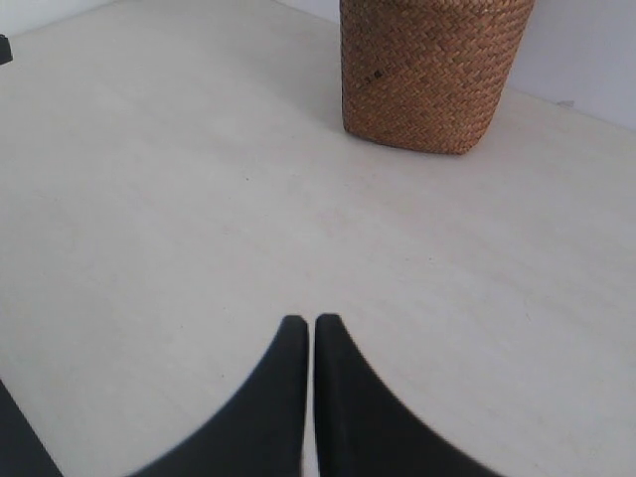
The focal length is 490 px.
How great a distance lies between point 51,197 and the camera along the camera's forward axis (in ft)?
1.761

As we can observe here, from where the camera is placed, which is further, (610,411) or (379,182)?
(379,182)

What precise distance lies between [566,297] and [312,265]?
22.4 cm

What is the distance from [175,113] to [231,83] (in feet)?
0.322

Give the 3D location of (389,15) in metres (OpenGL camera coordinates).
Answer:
(0.068, 0.188, -0.457)

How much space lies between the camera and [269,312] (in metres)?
0.423

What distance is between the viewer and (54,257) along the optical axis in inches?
18.68

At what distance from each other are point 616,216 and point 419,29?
27.1 centimetres

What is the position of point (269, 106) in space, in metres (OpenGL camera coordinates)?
(-0.062, 0.149, -0.656)

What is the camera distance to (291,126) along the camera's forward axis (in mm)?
622

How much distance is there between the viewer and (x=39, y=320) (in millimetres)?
424

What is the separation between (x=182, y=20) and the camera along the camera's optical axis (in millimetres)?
860

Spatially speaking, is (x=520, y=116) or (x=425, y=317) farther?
(x=520, y=116)

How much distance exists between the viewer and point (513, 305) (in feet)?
1.387

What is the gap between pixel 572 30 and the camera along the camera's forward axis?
57.3 centimetres

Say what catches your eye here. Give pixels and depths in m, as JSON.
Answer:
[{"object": "wicker basket", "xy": [427, 70], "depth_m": 0.493}]

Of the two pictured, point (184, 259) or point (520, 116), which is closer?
point (184, 259)

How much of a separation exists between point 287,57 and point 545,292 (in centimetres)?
51.2
